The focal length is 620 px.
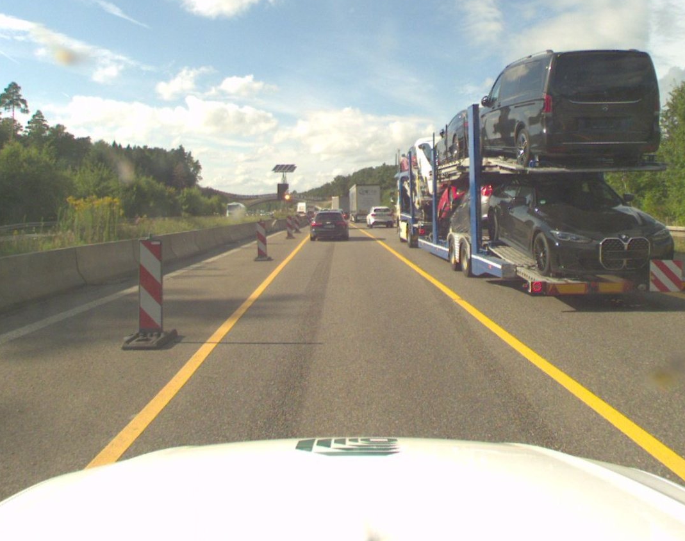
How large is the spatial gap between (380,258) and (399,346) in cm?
1187

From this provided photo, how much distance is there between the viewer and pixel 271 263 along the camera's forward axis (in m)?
17.9

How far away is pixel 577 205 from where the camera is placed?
30.7ft

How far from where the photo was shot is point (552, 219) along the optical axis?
9.02 m

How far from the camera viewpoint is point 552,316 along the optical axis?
8.53 metres

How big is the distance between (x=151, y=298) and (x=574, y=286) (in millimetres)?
5494

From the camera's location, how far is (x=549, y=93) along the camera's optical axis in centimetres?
870

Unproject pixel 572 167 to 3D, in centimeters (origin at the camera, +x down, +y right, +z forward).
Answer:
(-153, 343, 914)

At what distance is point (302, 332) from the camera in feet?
25.3

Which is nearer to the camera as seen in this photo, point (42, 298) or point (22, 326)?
point (22, 326)

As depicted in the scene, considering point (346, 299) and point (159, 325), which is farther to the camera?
point (346, 299)

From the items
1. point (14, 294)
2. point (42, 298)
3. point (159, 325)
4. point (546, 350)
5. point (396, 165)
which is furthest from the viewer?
point (396, 165)

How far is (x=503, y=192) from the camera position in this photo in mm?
11757

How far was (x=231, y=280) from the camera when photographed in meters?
13.6

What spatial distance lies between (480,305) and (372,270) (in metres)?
5.96

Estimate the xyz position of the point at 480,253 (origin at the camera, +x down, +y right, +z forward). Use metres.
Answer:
(-0.35, 2.65, 11.91)

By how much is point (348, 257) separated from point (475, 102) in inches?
348

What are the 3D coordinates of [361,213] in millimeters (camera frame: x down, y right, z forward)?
(-5999, 2054, 64484)

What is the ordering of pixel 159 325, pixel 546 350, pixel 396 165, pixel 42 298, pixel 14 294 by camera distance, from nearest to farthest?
pixel 546 350 → pixel 159 325 → pixel 14 294 → pixel 42 298 → pixel 396 165

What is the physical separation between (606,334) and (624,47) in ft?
13.9

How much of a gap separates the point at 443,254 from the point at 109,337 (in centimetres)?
1011

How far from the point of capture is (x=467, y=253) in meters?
13.2

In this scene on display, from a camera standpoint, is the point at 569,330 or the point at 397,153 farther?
the point at 397,153
